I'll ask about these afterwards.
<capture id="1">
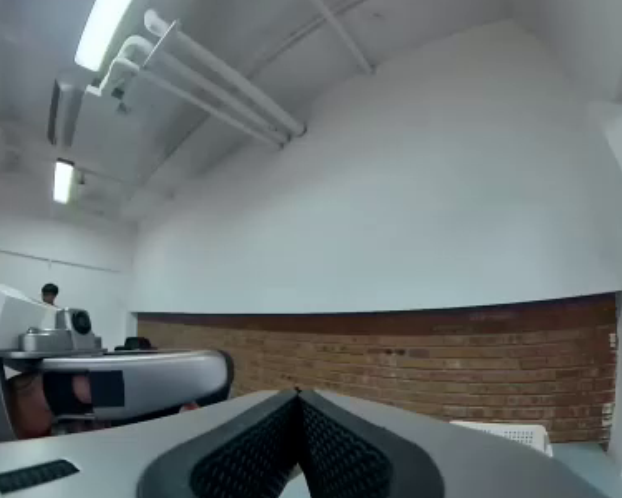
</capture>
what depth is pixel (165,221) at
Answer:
10.1 ft
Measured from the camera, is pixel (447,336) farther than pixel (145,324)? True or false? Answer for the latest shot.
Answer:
false
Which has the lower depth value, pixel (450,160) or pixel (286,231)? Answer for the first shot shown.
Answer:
pixel (450,160)
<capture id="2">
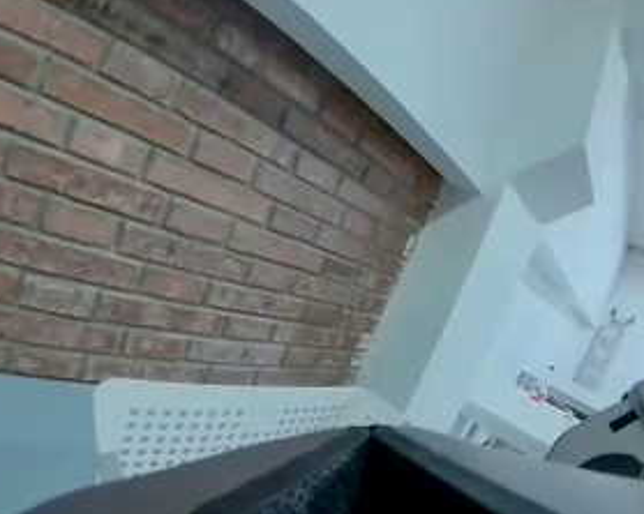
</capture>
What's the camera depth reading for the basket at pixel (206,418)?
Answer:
1.1 ft
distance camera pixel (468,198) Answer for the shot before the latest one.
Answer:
3.6 ft
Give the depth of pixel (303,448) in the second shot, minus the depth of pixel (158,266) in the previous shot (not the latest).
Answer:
-9.3 ft
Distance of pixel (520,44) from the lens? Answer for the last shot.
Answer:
2.5 ft
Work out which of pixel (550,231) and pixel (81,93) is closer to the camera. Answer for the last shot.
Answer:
pixel (81,93)
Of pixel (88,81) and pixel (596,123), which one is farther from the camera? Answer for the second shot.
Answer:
pixel (596,123)
